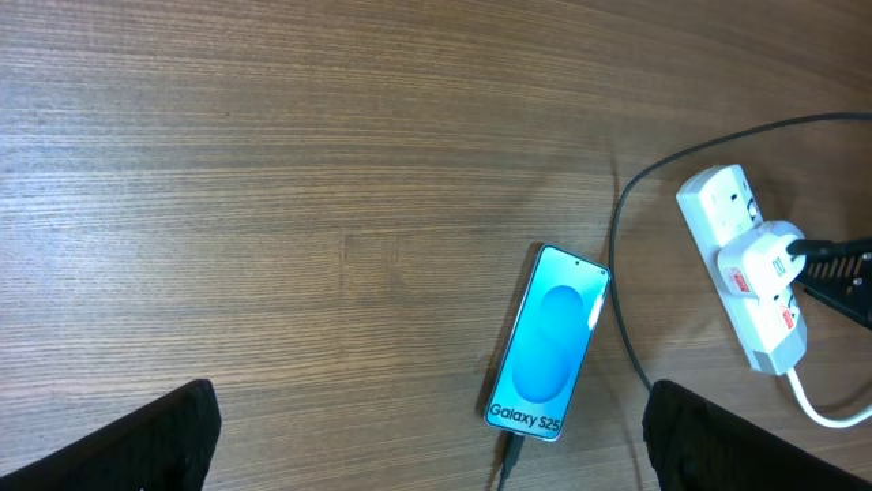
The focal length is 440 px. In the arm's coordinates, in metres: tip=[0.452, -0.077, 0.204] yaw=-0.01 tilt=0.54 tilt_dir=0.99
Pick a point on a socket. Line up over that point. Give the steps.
Socket: at (715, 197)
Spot straight below the gripper: (337, 291)
Gap right in the picture: about 0.313 m
Gap up in the picture: about 0.076 m
Picture right, in the arm's axes = (cos(yaw), sin(yaw)) = (cos(-0.01), sin(-0.01)) = (1.000, -0.010)
Picture up, in the arm's axes = (-sin(yaw), cos(yaw)) = (0.010, 1.000)
Move = gap right * picture right + gap up * picture up = 0.313 * (1.000, -0.010) + 0.076 * (0.010, 1.000) = (0.314, 0.073) m
New position = tip + move = (0.452, -0.077) + (0.314, 0.073) = (0.766, -0.004) m
Distance to move = sqrt(0.314^2 + 0.073^2) = 0.322 m
Lined up before the move (within 0.02 m)? 0.322 >= 0.02, so no
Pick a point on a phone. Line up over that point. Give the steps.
Phone: at (567, 285)
Spot straight below the gripper: (337, 291)
Gap right in the picture: about 0.178 m
Gap up in the picture: about 0.002 m
Picture right, in the arm's axes = (cos(yaw), sin(yaw)) = (cos(-0.01), sin(-0.01)) = (1.000, -0.010)
Picture up, in the arm's axes = (-sin(yaw), cos(yaw)) = (0.010, 1.000)
Move = gap right * picture right + gap up * picture up = 0.178 * (1.000, -0.010) + 0.002 * (0.010, 1.000) = (0.178, 0.000) m
New position = tip + move = (0.452, -0.077) + (0.178, 0.000) = (0.630, -0.077) m
Distance to move = sqrt(0.178^2 + 0.000^2) = 0.178 m
Lined up before the move (within 0.02 m)? 0.178 >= 0.02, so no
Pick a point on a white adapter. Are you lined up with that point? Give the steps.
White adapter: at (758, 266)
Spot straight below the gripper: (337, 291)
Gap right in the picture: about 0.332 m
Gap up in the picture: about 0.018 m
Picture right, in the arm's axes = (cos(yaw), sin(yaw)) = (cos(-0.01), sin(-0.01)) = (1.000, -0.010)
Picture up, in the arm's axes = (-sin(yaw), cos(yaw)) = (0.010, 1.000)
Move = gap right * picture right + gap up * picture up = 0.332 * (1.000, -0.010) + 0.018 * (0.010, 1.000) = (0.332, 0.015) m
New position = tip + move = (0.452, -0.077) + (0.332, 0.015) = (0.784, -0.062) m
Distance to move = sqrt(0.332^2 + 0.015^2) = 0.332 m
Lined up (within 0.02 m)? 0.332 >= 0.02, so no
